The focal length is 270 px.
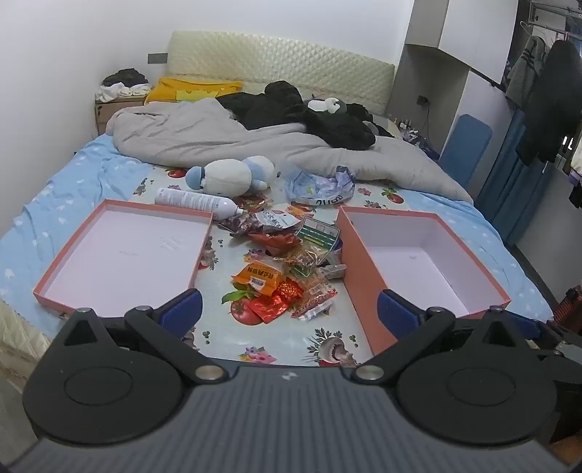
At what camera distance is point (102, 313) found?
0.39 meters

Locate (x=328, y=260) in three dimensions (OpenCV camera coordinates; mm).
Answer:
(83, 69, 591)

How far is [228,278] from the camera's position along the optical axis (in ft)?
1.76

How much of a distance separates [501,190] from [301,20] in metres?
2.32

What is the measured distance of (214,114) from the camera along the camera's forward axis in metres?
1.14

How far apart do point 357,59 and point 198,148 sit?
1.69m

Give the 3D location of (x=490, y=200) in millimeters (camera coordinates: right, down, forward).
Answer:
(1963, -275, 2127)

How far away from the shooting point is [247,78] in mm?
1856

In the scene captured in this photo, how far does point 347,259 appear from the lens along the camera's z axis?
1.863ft

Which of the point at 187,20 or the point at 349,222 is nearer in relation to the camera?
the point at 349,222

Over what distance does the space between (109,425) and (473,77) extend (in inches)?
95.44

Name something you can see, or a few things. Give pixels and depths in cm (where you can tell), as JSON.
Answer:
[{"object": "white spray can", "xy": [196, 202], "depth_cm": 64.7}, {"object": "crumpled plastic bag", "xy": [319, 188], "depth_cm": 86.8}, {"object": "shallow pink lid", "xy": [48, 284]}, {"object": "grey duvet", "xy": [203, 134]}, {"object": "blue-and-white plush toy", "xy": [232, 175], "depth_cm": 69.7}, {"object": "deep pink box", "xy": [487, 287], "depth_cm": 49.1}]

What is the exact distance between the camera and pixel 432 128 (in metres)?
2.04

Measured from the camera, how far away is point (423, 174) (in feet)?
3.45

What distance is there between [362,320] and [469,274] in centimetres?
31.2

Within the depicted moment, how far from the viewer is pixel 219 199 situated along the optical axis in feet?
2.16

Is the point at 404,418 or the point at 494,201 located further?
the point at 494,201

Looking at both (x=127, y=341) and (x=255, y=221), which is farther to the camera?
(x=255, y=221)
